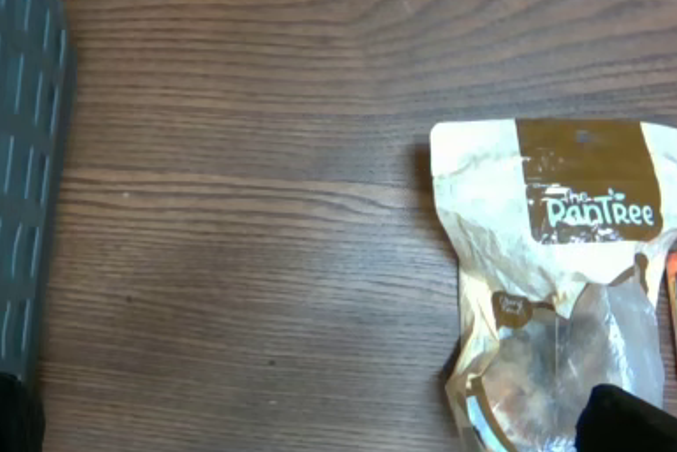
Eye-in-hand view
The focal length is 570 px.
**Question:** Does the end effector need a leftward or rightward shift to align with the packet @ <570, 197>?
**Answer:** The packet @ <570, 197>? right.

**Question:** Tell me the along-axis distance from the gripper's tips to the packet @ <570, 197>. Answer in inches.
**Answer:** About 7 in along the axis.

